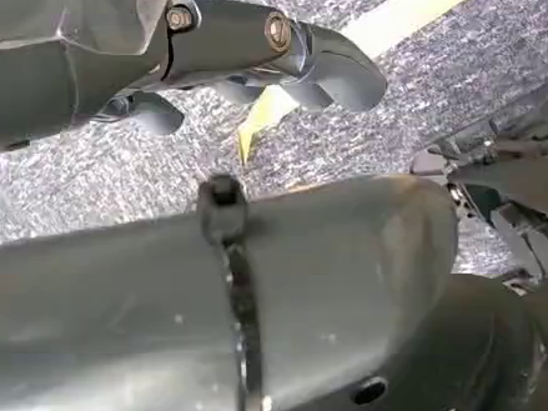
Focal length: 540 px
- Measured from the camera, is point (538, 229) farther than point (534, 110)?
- No.
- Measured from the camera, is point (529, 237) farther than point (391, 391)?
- Yes.
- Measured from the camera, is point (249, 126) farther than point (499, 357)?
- Yes.
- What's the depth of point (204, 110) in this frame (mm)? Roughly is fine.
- Roughly 771 mm.
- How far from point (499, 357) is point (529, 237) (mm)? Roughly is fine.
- Roughly 252 mm.
